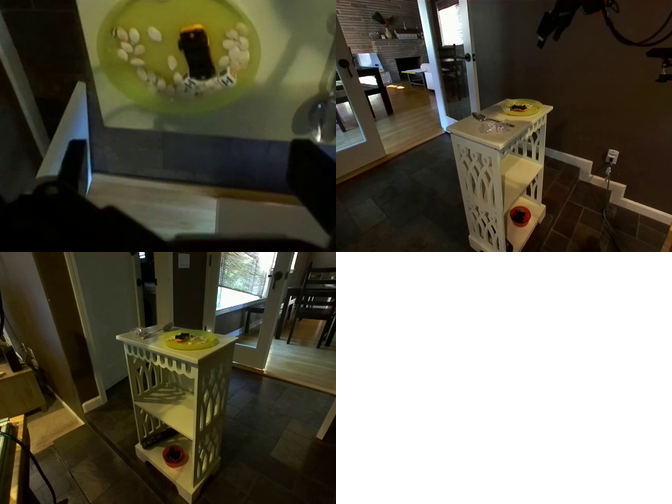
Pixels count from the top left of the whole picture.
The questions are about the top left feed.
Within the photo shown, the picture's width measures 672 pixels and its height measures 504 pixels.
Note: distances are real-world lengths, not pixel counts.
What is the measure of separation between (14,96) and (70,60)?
0.266 m

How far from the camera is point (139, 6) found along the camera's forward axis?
40.3cm

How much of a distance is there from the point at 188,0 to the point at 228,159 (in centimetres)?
148.7

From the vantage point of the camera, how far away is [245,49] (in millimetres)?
430

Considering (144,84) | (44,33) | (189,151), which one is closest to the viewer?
(144,84)

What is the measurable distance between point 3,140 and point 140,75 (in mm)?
1076

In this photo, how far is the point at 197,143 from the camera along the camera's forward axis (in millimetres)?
1769

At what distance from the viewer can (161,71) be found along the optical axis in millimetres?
465

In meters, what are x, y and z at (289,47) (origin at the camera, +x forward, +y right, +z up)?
(0.433, 0.133, 0.088)

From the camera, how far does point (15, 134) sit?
1.443 meters

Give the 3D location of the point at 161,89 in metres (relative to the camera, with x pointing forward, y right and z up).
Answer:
(0.488, -0.009, 0.047)

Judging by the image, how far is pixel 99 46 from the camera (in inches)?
17.46

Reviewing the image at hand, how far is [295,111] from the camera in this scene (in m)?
0.507

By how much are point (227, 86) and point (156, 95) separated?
0.301 ft

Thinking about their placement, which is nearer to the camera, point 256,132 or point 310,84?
point 310,84

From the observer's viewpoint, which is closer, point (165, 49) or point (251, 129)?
point (165, 49)

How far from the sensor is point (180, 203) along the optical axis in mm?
2004
